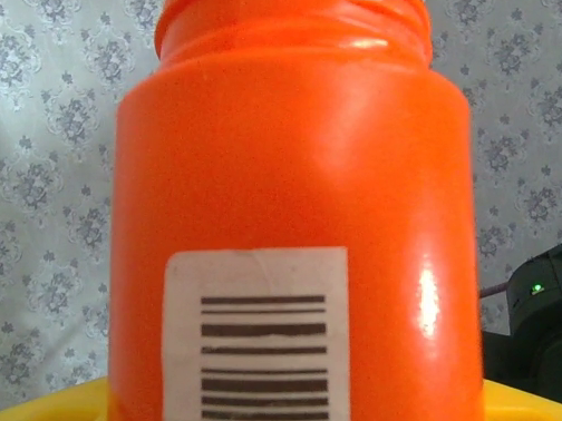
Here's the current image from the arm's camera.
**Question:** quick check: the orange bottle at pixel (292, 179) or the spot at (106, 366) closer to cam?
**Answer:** Closer: the orange bottle at pixel (292, 179)

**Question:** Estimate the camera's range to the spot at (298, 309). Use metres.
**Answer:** Depth: 0.051 m.

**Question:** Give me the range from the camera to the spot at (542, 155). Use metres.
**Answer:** It's 0.572 m away.

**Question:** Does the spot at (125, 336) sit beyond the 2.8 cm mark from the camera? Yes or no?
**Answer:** Yes

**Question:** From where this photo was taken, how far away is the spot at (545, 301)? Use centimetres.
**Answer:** The depth is 21.9 cm.

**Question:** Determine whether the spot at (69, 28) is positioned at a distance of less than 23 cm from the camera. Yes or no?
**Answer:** No

